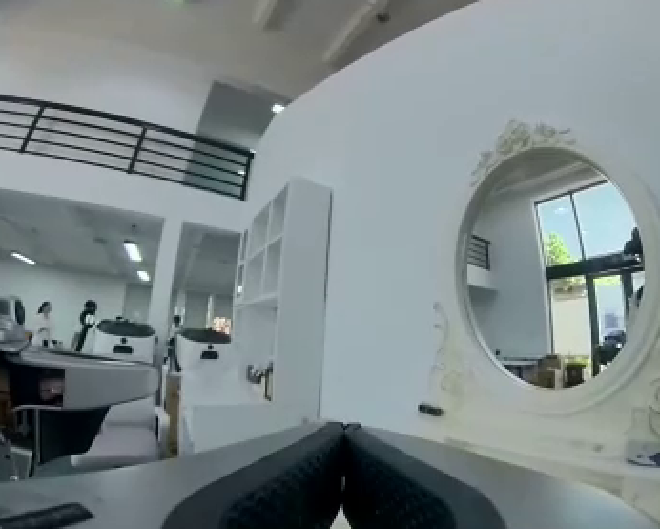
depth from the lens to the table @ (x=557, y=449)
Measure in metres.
It's 0.371 m away.
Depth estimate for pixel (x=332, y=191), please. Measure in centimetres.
Around 157.4 cm.
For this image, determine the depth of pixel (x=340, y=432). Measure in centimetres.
About 10.0 cm from the camera.
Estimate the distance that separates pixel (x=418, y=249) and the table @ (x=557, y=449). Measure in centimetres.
roughly 68.2 cm
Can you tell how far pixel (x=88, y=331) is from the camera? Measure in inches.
87.2 in.
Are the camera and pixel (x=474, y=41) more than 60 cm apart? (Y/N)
Y
